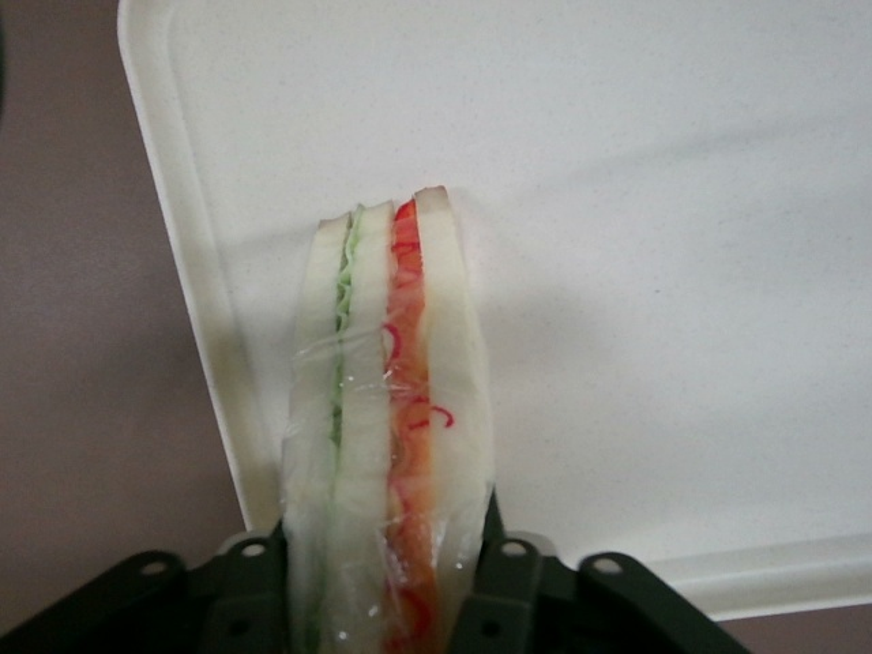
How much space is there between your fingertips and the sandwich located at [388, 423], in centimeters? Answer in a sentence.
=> The distance from the fingertips to the sandwich located at [388, 423] is 5.0 centimeters.
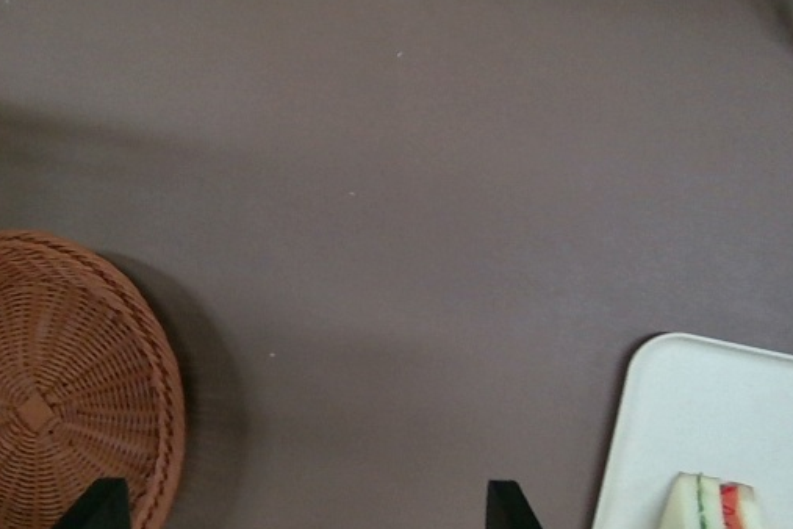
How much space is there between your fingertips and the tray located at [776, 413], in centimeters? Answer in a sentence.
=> The distance from the fingertips to the tray located at [776, 413] is 39.7 centimeters.
